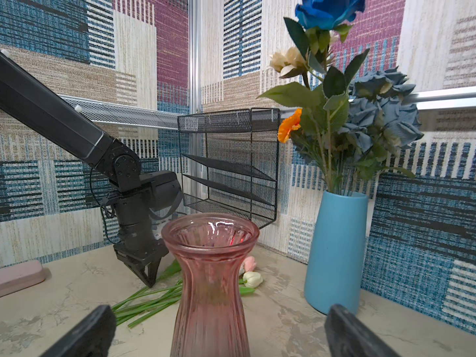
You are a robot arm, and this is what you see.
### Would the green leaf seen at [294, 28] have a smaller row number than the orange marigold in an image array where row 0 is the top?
yes

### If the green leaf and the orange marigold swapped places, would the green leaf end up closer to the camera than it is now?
no

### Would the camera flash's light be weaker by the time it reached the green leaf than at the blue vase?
no

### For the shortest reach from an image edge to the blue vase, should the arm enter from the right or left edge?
right

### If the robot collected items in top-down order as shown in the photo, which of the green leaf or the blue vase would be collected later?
the blue vase

